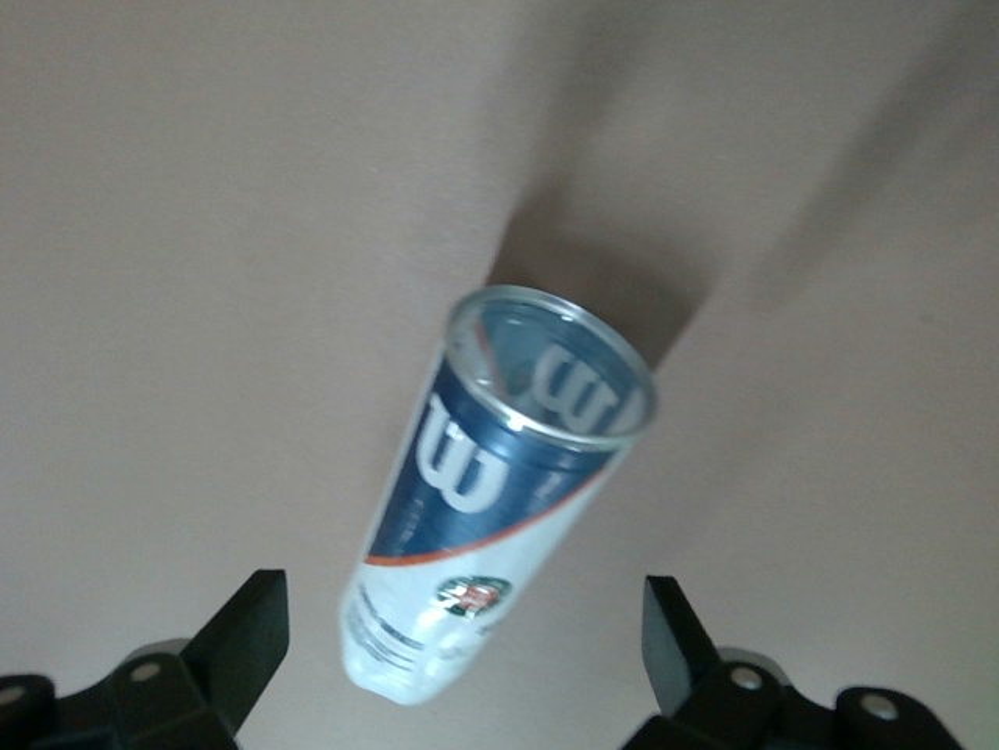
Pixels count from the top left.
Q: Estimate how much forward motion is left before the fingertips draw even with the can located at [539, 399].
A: Something like 7.6 cm.
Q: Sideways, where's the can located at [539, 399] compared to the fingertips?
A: 2.4 cm right.
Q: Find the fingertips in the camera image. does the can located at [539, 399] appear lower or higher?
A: The can located at [539, 399] is higher in the camera image.
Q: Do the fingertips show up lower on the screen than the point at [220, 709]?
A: No.
